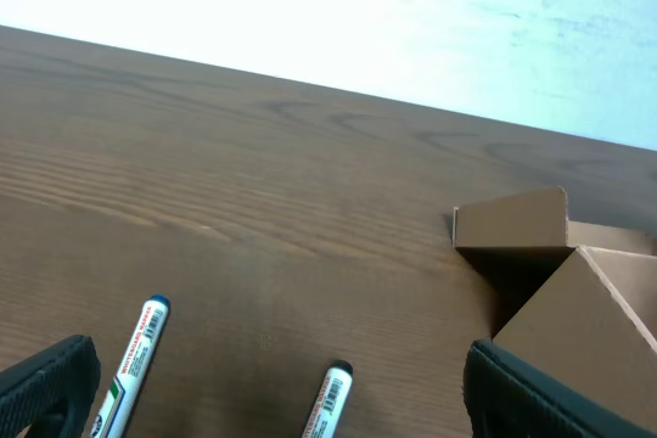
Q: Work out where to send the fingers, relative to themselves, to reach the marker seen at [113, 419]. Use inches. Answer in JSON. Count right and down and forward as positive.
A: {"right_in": -3.3, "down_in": 4.3, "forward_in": 2.5}
